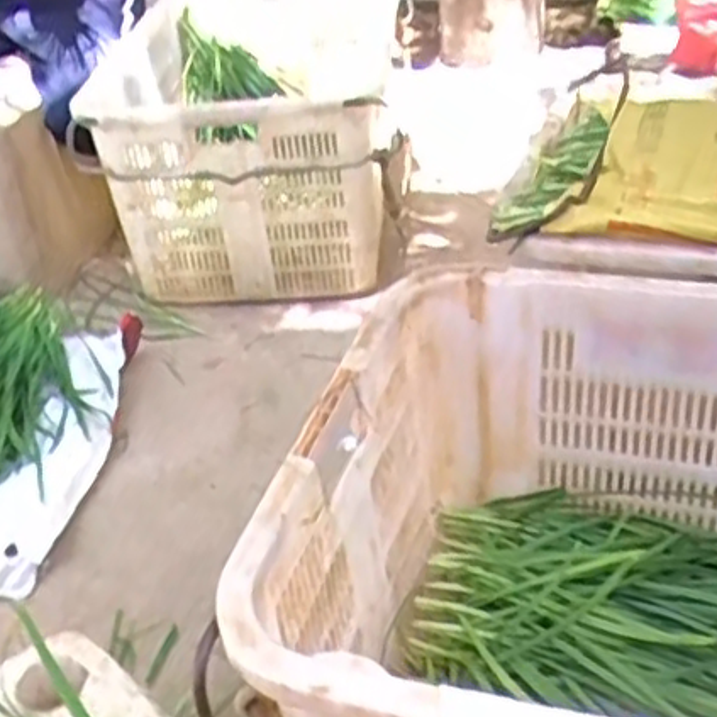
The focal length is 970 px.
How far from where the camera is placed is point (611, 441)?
954 mm

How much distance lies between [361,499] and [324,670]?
0.871 feet

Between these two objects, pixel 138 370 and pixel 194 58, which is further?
pixel 194 58

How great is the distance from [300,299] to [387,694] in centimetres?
104.1

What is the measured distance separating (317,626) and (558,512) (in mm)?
354

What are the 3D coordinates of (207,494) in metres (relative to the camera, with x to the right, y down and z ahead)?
(-0.188, 0.169, 1.210)

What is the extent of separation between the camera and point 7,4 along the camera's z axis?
5.264 ft

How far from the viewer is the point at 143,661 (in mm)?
1014

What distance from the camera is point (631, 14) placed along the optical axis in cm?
235.0

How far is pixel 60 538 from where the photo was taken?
3.768 feet

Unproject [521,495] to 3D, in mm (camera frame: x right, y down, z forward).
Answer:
(167, 141, 1004)

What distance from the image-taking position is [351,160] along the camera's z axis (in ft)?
4.421

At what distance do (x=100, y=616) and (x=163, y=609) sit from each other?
0.229 feet

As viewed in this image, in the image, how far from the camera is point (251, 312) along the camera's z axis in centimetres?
151.9

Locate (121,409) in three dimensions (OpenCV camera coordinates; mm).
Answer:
(-327, 70, 1333)

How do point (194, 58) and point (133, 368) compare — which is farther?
point (194, 58)

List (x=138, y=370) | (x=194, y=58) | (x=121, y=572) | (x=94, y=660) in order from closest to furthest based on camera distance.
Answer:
(x=94, y=660), (x=121, y=572), (x=138, y=370), (x=194, y=58)

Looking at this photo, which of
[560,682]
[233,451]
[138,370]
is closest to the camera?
[560,682]

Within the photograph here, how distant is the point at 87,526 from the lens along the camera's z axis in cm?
117.5

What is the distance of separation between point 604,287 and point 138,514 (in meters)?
0.635

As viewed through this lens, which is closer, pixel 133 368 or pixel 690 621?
pixel 690 621

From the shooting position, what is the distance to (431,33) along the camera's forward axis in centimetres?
243.0

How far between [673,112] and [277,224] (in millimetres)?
611
